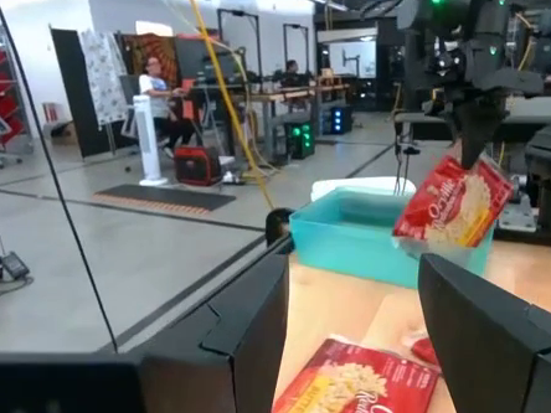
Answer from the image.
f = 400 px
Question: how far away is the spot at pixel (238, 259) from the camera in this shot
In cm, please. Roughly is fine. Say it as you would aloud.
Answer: two hundred forty-nine centimetres

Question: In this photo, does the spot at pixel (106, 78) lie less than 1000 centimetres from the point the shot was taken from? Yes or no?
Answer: yes

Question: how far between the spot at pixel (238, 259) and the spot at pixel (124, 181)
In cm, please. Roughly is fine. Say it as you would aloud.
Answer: two hundred forty-eight centimetres

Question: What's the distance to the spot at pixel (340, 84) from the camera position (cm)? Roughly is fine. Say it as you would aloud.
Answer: five hundred eleven centimetres

